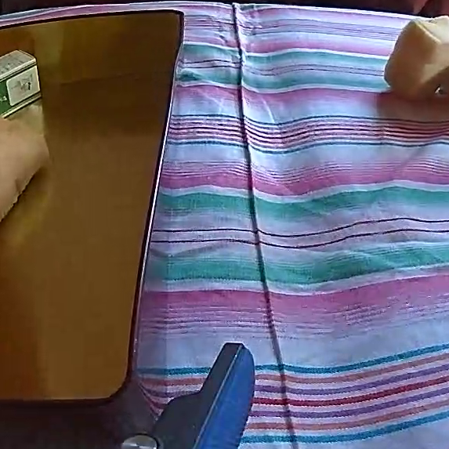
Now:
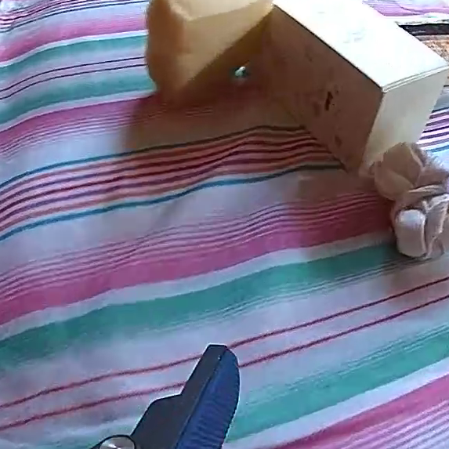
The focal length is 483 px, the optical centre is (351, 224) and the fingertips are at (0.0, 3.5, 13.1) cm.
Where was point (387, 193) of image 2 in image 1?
out of view
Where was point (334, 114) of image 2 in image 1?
out of view
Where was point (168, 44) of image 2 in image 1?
[417, 56]
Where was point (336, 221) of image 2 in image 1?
out of view
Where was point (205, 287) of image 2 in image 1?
[448, 189]
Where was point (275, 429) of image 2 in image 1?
out of view
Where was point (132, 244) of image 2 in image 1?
[401, 162]
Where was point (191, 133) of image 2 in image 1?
[419, 116]
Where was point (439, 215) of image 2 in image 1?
out of view
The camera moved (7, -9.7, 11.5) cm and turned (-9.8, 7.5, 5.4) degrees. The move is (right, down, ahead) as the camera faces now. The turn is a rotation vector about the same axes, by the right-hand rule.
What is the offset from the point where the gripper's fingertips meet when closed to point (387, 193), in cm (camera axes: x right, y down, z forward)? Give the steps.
Match in image 1: out of view, so can't triangulate
Depth by eye: about 20.5 cm
Right of the camera = (x - centre x) * depth / focal length = (387 - 351) * 20.5 / 483 = 1.5 cm
Down from the camera = (y - centre y) * depth / focal length = (193 - 224) * 20.5 / 483 = -1.3 cm
From the fingertips = (right, down, depth) - fingertips = (1.5, -1.3, 20.5) - (0.0, 3.5, 13.1) = (1.5, -4.8, 7.4) cm
Between the fingers? no
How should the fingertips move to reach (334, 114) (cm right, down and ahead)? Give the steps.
Match in image 1: out of view, so can't triangulate
Depth by eye: about 21.7 cm
Right of the camera = (x - centre x) * depth / focal length = (334 - 351) * 21.7 / 483 = -0.8 cm
Down from the camera = (y - centre y) * depth / focal length = (114 - 224) * 21.7 / 483 = -4.9 cm
From the fingertips = (right, down, depth) - fingertips = (-0.8, -4.9, 21.7) - (0.0, 3.5, 13.1) = (-0.8, -8.4, 8.6) cm
Between the fingers? no
